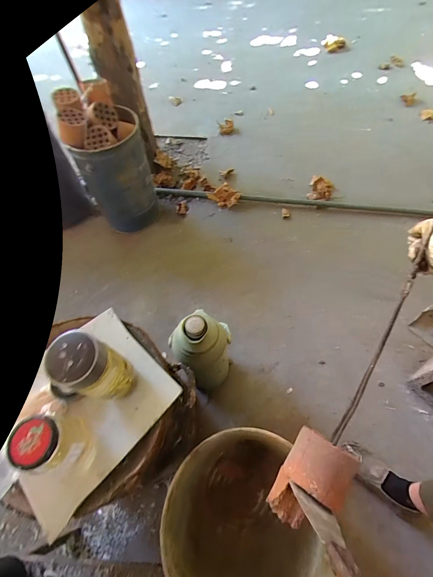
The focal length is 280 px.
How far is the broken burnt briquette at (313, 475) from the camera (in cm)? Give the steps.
Edges: (335, 445), (291, 527)
Physical size ≈ 14.3 cm
Size in the image = √((335 - 291)² + (527 - 445)²) = 93 px
Depth = focal length · physical size / size in the image = 280 · 14.3 / 93 = 43.1 cm
